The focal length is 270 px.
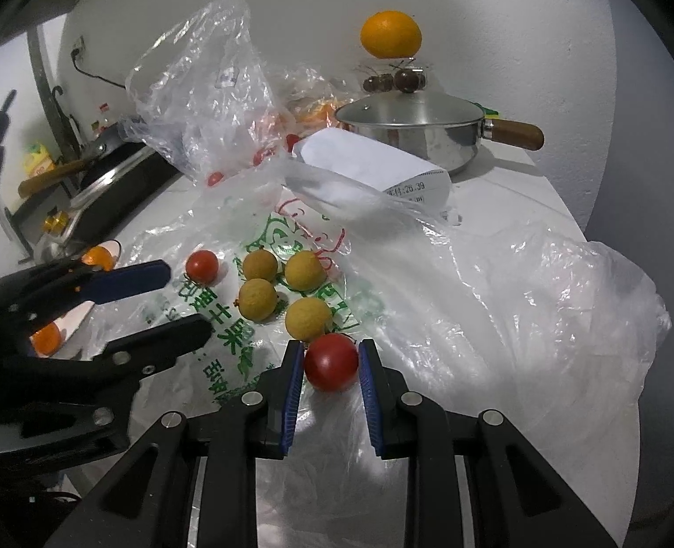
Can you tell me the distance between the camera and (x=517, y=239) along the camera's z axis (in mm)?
179

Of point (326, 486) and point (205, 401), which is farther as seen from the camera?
point (205, 401)

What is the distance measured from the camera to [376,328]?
0.147 m

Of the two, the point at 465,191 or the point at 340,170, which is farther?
the point at 465,191

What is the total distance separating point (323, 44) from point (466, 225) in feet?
1.577

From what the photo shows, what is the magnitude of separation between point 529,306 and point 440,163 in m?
0.157

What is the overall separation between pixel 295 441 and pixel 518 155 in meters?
0.393

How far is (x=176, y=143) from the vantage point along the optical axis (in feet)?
1.173

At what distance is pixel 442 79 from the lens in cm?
39.6

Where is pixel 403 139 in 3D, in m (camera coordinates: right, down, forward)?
(0.061, -0.124, 0.223)

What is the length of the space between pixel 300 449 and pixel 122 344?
0.304ft

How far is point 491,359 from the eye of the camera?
0.121 meters

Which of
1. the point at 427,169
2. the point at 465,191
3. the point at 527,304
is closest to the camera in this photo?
the point at 527,304

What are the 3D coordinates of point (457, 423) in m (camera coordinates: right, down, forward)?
(0.036, 0.044, 0.066)

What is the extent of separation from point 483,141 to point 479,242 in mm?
232

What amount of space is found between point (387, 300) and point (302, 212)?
0.083m

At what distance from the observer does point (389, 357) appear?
0.134m

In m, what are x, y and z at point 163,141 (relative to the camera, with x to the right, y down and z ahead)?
(-0.299, -0.233, 0.360)

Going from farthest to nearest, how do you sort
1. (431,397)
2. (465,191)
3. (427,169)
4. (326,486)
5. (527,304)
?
(465,191), (427,169), (527,304), (431,397), (326,486)

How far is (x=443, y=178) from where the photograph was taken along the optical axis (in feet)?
0.561

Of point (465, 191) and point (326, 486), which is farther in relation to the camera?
point (465, 191)

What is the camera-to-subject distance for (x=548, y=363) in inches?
4.40

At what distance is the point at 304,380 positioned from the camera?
0.132 meters
